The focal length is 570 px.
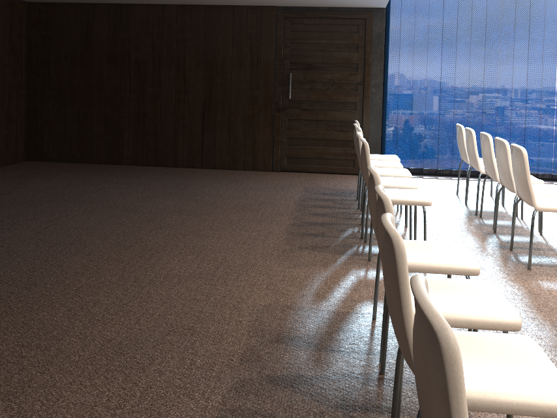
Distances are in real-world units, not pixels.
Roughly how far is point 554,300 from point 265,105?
5414 millimetres

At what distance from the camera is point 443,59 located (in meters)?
8.12

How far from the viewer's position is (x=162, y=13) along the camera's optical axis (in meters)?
8.24

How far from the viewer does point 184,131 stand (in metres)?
8.58

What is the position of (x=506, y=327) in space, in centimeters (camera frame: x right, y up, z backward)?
(84, -42, -219)

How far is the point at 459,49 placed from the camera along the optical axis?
26.4 feet

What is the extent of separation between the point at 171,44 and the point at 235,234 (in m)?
4.37

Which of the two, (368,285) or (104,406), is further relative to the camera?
(368,285)

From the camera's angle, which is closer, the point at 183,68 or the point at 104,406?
the point at 104,406

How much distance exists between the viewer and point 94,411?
2.45 meters

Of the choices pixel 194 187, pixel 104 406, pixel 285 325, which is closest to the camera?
pixel 104 406

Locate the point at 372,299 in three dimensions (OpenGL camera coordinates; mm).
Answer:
(578, -547, -3673)

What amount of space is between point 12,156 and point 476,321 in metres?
8.04

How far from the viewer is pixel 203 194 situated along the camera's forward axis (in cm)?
679

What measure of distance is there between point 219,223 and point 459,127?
317cm

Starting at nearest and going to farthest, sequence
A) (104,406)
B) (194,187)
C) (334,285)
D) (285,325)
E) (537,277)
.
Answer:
(104,406), (285,325), (334,285), (537,277), (194,187)

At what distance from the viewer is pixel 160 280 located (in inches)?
154

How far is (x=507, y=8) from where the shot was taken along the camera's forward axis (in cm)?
787

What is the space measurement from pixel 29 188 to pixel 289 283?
4.27 meters

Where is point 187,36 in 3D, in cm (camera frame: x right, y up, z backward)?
(-137, 255, -827)

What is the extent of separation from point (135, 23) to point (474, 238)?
19.3ft

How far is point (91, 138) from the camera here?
28.8ft
